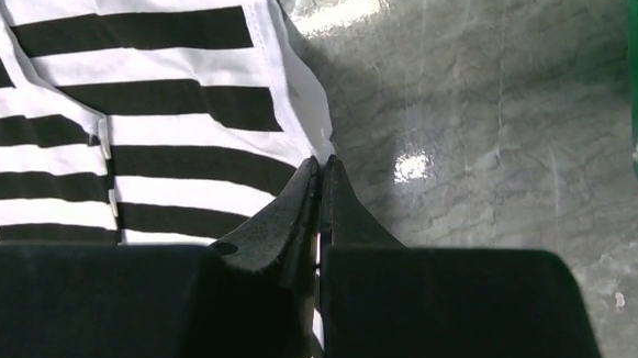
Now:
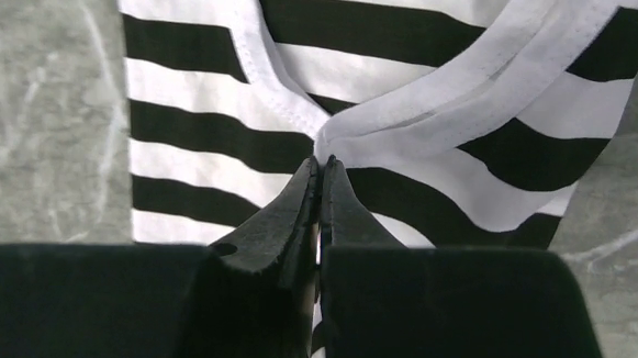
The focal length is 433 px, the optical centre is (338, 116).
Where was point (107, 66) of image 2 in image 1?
out of view
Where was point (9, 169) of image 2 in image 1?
out of view
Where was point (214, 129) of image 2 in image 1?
[13, 128]
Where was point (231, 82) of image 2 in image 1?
[10, 93]
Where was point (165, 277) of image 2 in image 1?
on the gripper
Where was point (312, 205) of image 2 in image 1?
on the gripper
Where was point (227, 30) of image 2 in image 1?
out of view
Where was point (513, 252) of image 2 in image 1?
on the gripper
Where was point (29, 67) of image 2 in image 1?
out of view
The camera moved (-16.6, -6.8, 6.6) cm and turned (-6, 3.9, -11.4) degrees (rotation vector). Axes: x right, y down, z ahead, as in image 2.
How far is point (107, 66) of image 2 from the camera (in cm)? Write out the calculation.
Same point in image 1: out of view, so can't triangulate
Depth ~ 20.6 cm
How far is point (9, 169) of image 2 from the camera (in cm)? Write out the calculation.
Same point in image 1: out of view, so can't triangulate
Depth ~ 25.7 cm
